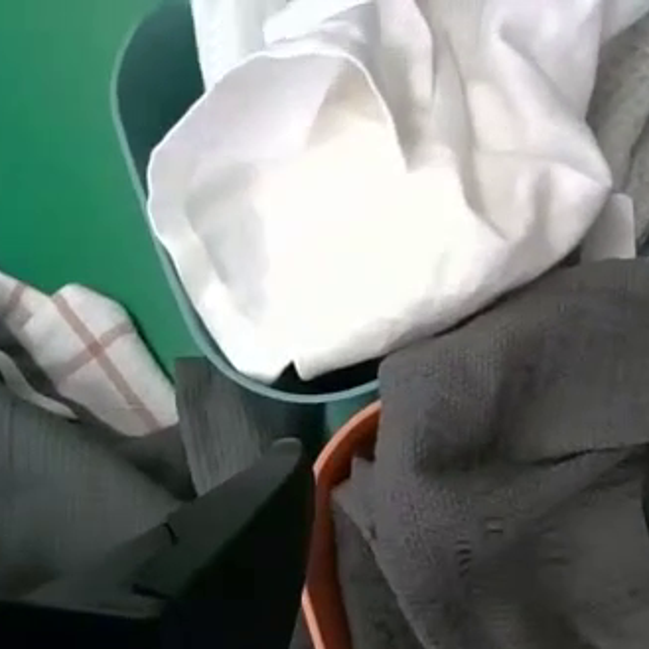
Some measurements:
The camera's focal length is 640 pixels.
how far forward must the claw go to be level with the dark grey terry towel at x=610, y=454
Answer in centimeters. 7.5 cm
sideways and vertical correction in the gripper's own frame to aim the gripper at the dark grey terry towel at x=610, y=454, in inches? right by 1.9 in, down by 1.4 in
